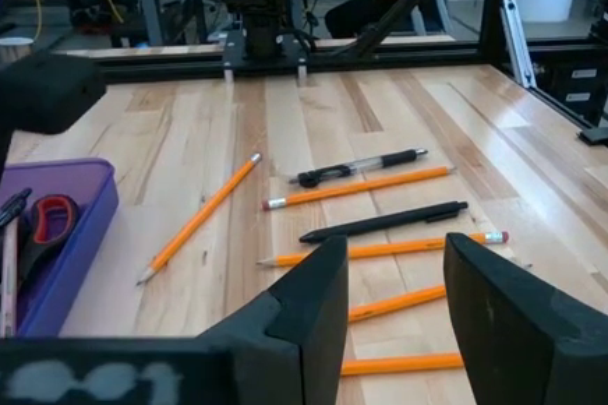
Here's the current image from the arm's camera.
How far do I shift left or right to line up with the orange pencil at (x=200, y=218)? Around 5.6 inches left.
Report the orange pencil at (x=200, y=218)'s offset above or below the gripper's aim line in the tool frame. Go 4.0 inches down.
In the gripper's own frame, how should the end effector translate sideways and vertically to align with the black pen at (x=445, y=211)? Shift 2.4 inches right and 4.0 inches down.
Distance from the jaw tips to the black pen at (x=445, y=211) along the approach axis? Close to 9.9 inches.
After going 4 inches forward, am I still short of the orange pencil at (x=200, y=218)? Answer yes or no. Yes.
